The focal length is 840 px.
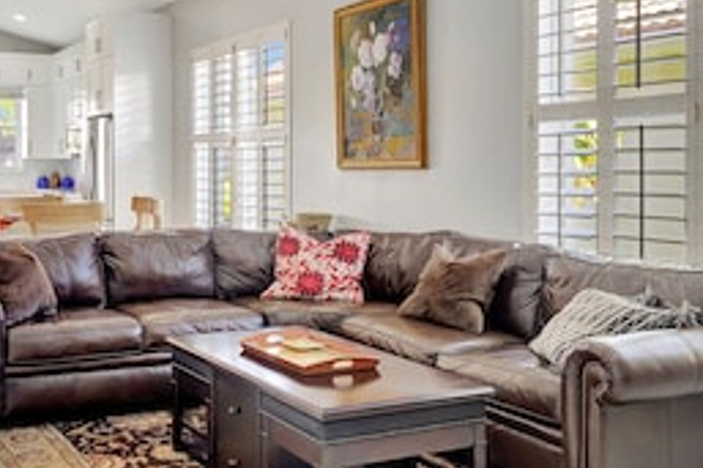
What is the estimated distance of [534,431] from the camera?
3.41 meters

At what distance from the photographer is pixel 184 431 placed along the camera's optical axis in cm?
398

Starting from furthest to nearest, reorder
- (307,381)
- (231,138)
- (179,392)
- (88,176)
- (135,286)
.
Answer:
(88,176), (231,138), (135,286), (179,392), (307,381)

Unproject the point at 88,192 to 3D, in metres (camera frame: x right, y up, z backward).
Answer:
(-3.04, 0.46, -9.26)

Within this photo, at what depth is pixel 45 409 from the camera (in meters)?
3.89

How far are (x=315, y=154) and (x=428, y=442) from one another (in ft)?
12.6

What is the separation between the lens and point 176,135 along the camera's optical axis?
8.53 metres

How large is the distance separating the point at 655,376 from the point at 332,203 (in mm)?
3481

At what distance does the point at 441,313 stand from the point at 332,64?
2.60 m

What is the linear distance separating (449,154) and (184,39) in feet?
13.1

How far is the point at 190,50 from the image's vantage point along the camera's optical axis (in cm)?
822

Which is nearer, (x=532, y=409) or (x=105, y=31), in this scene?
(x=532, y=409)

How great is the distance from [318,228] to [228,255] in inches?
37.5

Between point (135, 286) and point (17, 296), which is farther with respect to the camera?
point (135, 286)

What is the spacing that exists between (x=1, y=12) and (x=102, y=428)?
8.00 m

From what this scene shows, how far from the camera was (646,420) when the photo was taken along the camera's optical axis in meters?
3.29

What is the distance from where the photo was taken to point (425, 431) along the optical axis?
2.98 metres

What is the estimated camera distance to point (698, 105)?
4.10 m

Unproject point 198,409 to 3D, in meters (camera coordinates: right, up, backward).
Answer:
(-0.83, -0.93, -4.43)

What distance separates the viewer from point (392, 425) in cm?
290

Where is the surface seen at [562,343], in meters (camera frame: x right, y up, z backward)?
(0.79, -0.42, -3.66)

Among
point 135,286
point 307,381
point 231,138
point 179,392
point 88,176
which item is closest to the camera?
point 307,381

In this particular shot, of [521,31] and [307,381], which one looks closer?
[307,381]
